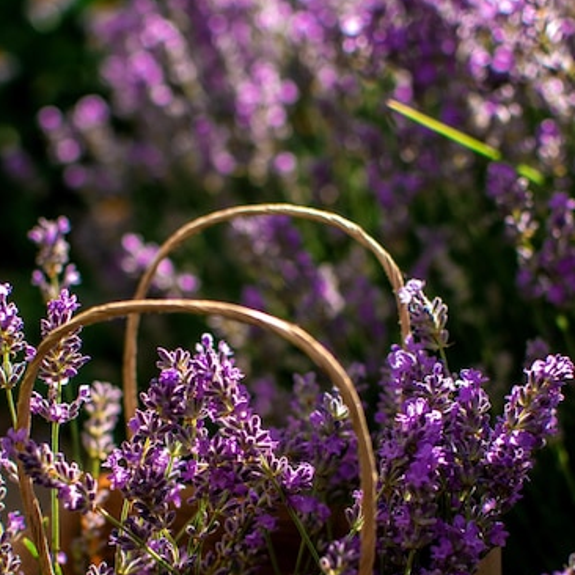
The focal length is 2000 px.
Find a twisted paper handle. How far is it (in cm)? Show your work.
Location: (244, 318)
Opposite edges: (33, 358), (376, 475)
Size in the image = sqrt((376 - 33)^2 + (475 - 358)^2) = 362 px
Actual size ≈ 14.1 cm
Depth = focal length * actual size / size in the image = 2000 * 14.1 / 362 = 77.9 cm
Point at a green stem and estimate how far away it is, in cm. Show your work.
Location: (462, 139)
Opposite edges: (387, 101), (544, 181)
Size in the image = sqrt((544 - 387)^2 + (181 - 101)^2) = 176 px
Actual size ≈ 8.9 cm
Depth = focal length * actual size / size in the image = 2000 * 8.9 / 176 = 101.1 cm
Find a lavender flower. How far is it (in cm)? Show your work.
Location: (60, 363)
Opposite edges: (58, 423), (65, 288)
Size in the image = sqrt((65 - 58)^2 + (423 - 288)^2) = 135 px
Actual size ≈ 5.7 cm
Depth = focal length * actual size / size in the image = 2000 * 5.7 / 135 = 84.4 cm
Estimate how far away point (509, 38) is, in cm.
106.9
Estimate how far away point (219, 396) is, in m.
0.82
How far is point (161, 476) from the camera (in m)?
0.82
